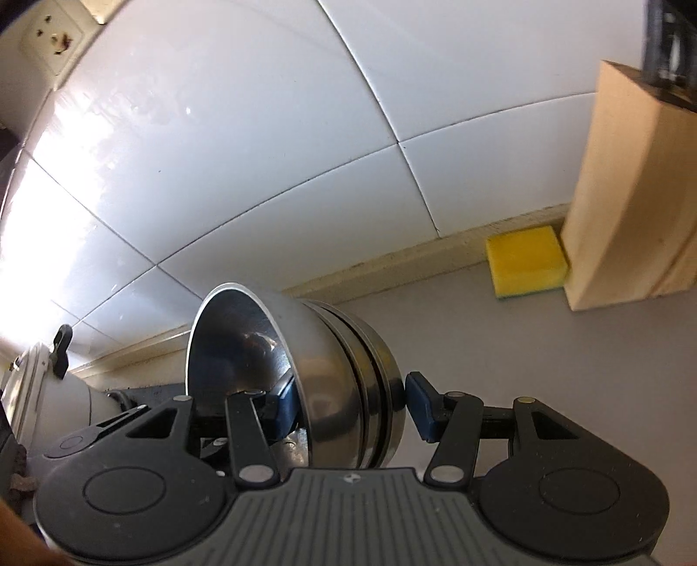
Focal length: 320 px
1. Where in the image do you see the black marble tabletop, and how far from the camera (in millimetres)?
black marble tabletop not found
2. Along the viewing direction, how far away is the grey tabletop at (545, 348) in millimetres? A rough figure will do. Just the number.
256
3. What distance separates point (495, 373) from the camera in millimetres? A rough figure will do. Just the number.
268
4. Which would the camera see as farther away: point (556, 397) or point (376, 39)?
point (556, 397)
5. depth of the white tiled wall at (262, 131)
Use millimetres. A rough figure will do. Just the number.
200
